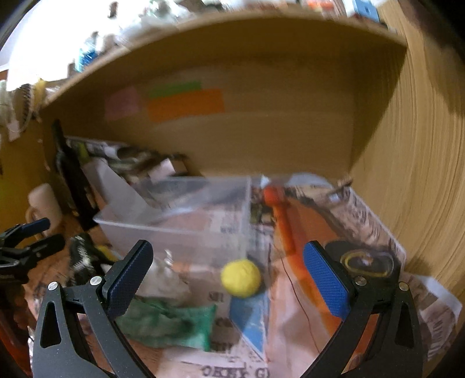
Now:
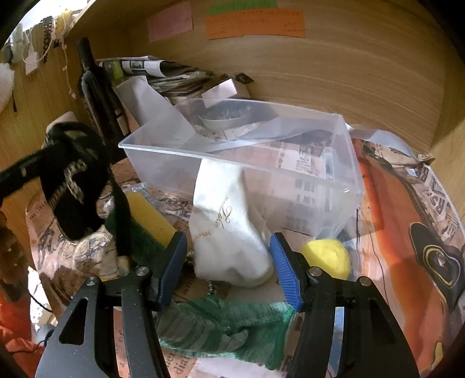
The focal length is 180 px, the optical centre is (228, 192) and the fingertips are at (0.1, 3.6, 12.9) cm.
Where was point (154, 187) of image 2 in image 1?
[122, 249]
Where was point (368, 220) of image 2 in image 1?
[280, 249]
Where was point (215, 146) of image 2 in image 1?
[162, 215]
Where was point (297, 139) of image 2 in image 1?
[223, 201]
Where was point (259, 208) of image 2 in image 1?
[193, 257]
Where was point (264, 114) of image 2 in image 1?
[196, 186]
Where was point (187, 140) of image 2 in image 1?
[141, 211]
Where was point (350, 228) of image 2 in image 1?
[262, 258]
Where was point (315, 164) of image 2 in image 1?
[237, 218]
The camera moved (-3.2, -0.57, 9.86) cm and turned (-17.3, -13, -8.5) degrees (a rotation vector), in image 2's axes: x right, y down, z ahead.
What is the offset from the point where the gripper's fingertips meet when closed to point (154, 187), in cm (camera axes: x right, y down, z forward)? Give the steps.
In image 1: (122, 249)
Lens distortion: too large to triangulate
Estimated depth ≈ 22.5 cm
Right of the camera ≈ -9.8 cm
Down from the camera ≈ -0.7 cm
From the fingertips = (right, down, depth) − fingertips = (-9.8, -0.7, 22.5) − (0.1, 3.6, 12.9) = (-9.9, -4.3, 9.6) cm
Between the fingers? no
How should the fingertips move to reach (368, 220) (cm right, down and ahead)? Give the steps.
In image 1: (280, 249)
Lens distortion: too large to triangulate
Estimated depth ≈ 16.4 cm
Right of the camera ≈ 16.8 cm
Down from the camera ≈ 3.4 cm
From the fingertips = (right, down, depth) − fingertips = (16.8, 3.4, 16.4) − (0.1, 3.6, 12.9) = (16.7, -0.2, 3.5) cm
Between the fingers? no
